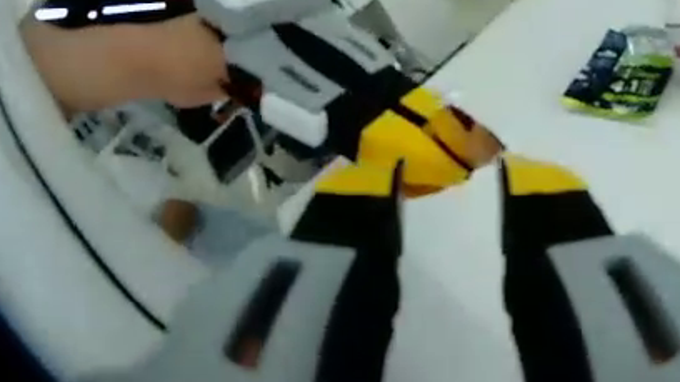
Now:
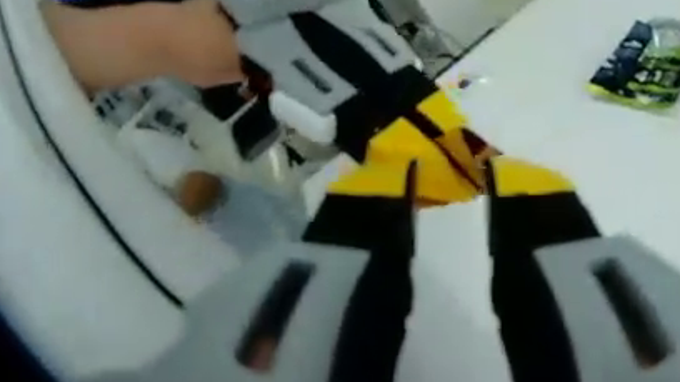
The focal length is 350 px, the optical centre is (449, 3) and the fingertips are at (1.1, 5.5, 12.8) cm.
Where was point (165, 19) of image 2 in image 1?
[145, 38]
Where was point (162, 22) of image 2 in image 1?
[142, 41]
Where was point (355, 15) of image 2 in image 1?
[334, 25]
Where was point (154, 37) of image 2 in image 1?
[134, 56]
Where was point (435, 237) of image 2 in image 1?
[423, 237]
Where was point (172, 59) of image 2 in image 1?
[154, 77]
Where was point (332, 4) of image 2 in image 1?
[310, 16]
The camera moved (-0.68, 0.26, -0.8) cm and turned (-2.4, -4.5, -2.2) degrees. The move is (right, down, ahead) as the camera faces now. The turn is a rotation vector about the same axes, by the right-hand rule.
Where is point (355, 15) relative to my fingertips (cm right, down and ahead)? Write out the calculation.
Same point in image 1: (334, 25)
Lens distortion: too large to triangulate
Estimated depth ≈ 18.5 cm
Right of the camera = (x - centre x) × depth / focal length = (355 - 449) × 18.5 / 350 = -5.0 cm
Down from the camera = (y - centre y) × depth / focal length = (15 - 3) × 18.5 / 350 = 0.6 cm
Offset = (right, down, depth) - fingertips = (-5.0, 0.6, 18.5) - (1.1, 5.5, 12.8) = (-6.1, -4.9, 5.7) cm
Between the fingers? no
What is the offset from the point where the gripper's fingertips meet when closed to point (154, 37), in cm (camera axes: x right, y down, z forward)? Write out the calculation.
Same point in image 1: (134, 56)
Lens distortion: too large to triangulate
Estimated depth ≈ 17.0 cm
Right of the camera ≈ -19.7 cm
Down from the camera ≈ 2.3 cm
Offset = (right, down, depth) - fingertips = (-19.7, 2.3, 17.0) - (1.1, 5.5, 12.8) = (-20.8, -3.2, 4.2) cm
Between the fingers? no
